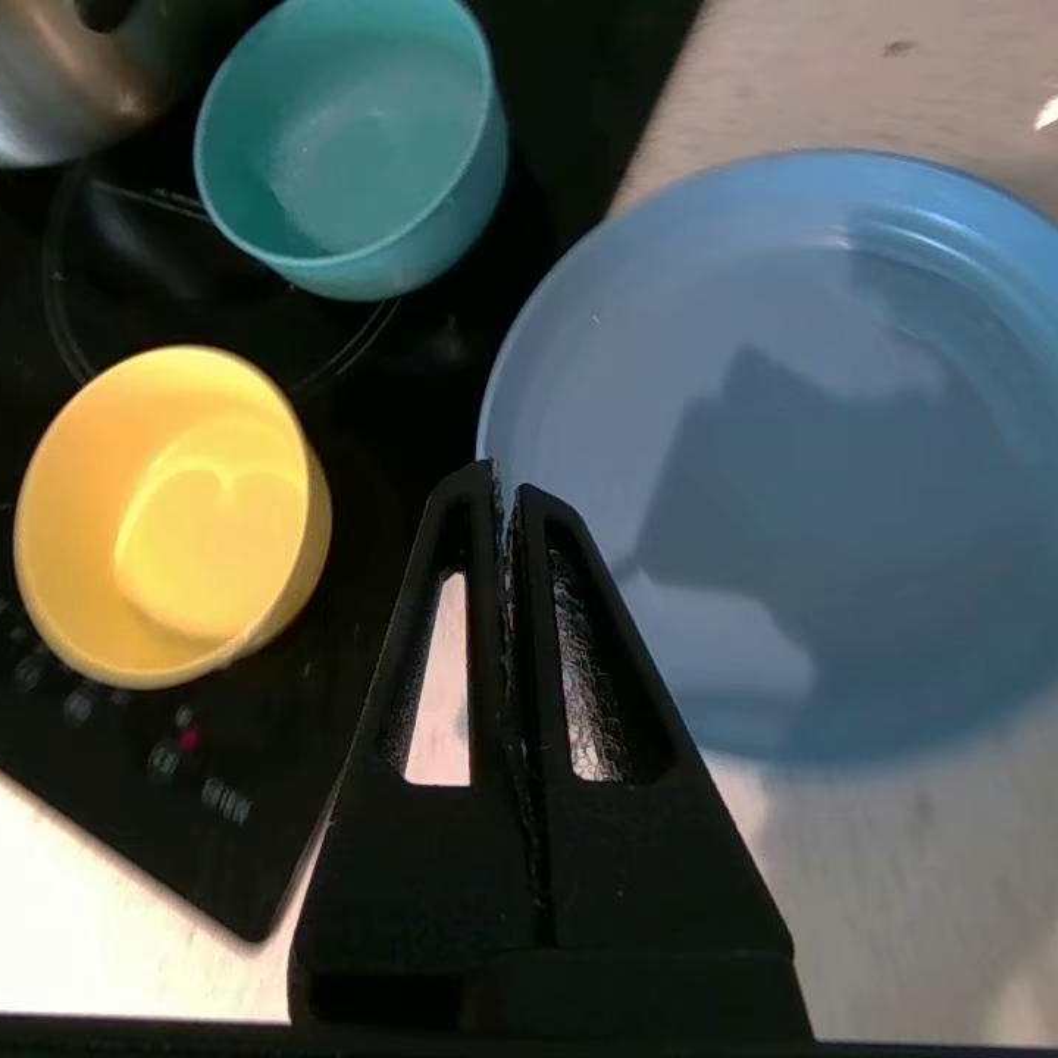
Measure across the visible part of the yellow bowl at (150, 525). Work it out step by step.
Real size ≈ 12.0 cm
Opposite edges: (20, 591), (309, 446)
Apparent size = √((309 − 20)² + (591 − 446)²) = 323 px
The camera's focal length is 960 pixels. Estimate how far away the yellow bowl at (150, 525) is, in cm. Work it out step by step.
Depth = focal length × real size ÷ apparent size = 960 × 12.0 ÷ 323 = 35.7 cm
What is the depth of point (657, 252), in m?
0.325
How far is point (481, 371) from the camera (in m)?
0.350
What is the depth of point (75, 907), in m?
0.371
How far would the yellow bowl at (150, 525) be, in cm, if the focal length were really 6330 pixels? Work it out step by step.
Depth = focal length × real size ÷ apparent size = 6330 × 12.0 ÷ 323 = 235.2 cm
